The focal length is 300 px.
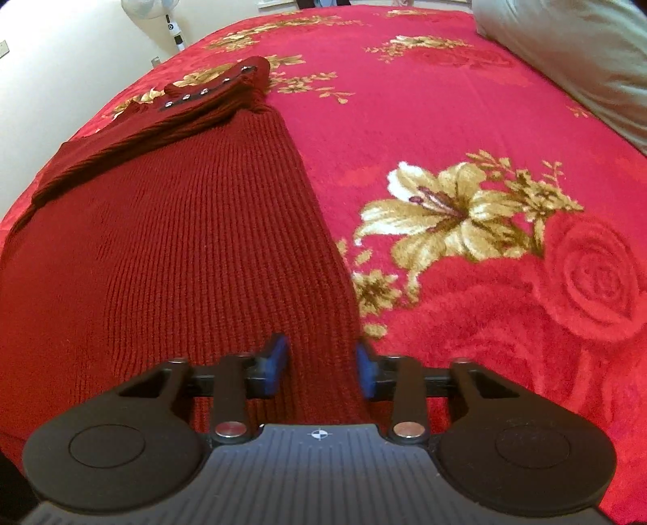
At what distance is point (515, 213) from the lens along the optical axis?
0.686ft

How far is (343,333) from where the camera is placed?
0.145 meters

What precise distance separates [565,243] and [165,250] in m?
0.321

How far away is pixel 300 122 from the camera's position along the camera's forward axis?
1.053 feet

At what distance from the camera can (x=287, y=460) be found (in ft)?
0.160

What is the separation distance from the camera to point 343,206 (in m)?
0.233

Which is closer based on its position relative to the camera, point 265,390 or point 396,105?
point 265,390

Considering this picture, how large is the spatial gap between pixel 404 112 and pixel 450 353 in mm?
283

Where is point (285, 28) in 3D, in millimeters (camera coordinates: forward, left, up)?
(762, 115, 801)

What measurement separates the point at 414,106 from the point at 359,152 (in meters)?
0.132

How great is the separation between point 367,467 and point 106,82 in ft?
7.045

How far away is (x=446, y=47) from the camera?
51.4 centimetres

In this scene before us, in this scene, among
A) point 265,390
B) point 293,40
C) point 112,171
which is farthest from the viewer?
point 293,40

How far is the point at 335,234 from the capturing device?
217mm

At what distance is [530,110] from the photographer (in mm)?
320

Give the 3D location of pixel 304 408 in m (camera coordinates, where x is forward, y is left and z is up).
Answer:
(0.129, 0.007, -0.063)

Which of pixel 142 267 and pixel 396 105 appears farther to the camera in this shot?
pixel 396 105

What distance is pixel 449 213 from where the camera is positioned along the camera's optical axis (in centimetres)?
21.6

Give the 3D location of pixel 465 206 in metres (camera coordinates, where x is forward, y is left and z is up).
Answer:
(0.218, -0.115, 0.050)

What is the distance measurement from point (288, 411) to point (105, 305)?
0.167 metres

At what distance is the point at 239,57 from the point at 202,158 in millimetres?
507

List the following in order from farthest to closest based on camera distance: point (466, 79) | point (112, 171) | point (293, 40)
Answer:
point (293, 40)
point (466, 79)
point (112, 171)

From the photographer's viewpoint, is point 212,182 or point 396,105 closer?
point 212,182
